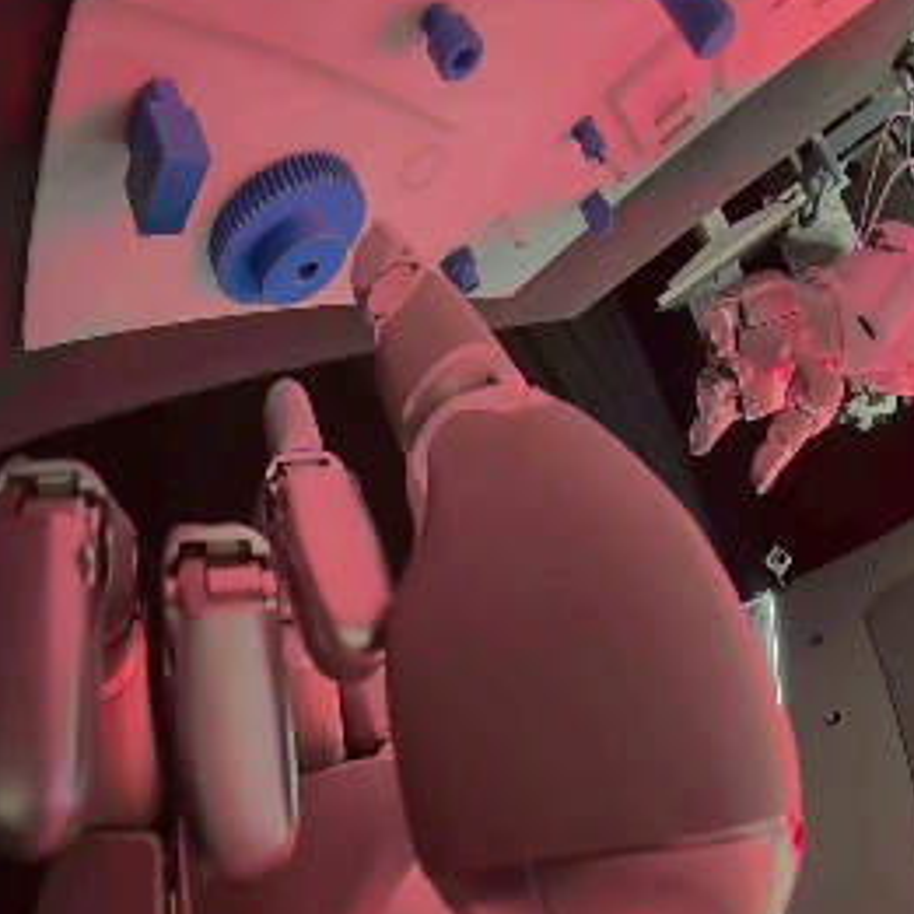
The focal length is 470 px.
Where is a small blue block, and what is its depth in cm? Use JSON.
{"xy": [166, 138], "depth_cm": 8.2}
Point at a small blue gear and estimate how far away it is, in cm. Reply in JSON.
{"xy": [292, 225], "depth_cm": 14.4}
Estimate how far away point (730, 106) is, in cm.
26.9
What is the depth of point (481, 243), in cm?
28.9
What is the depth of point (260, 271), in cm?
15.0
